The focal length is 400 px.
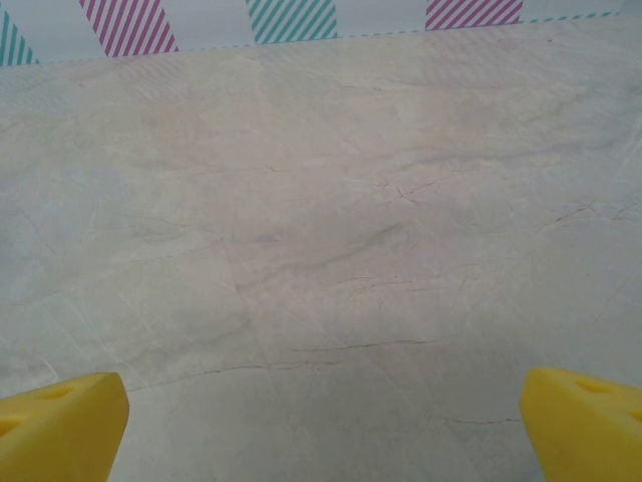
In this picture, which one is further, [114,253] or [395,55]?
[395,55]

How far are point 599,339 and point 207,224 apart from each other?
20.6cm

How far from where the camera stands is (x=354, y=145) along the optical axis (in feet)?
0.887

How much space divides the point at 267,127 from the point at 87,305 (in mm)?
173

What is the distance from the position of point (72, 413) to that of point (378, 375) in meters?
0.119

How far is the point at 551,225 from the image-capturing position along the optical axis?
0.679 feet

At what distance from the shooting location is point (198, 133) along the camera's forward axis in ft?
0.997

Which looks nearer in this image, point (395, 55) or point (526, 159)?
point (526, 159)

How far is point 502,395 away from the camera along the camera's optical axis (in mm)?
156

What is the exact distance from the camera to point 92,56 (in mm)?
445

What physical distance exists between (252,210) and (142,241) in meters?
0.068

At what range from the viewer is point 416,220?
220mm

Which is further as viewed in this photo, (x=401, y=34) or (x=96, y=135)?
(x=401, y=34)

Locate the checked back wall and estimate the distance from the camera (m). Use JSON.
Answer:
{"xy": [281, 20], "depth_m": 0.396}

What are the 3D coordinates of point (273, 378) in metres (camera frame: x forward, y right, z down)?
(0.172, -0.019, 0.059)

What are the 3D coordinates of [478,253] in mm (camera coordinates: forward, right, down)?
(201, 83, 6)

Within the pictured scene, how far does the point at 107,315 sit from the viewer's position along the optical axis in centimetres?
20.3

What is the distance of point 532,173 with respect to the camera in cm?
23.4
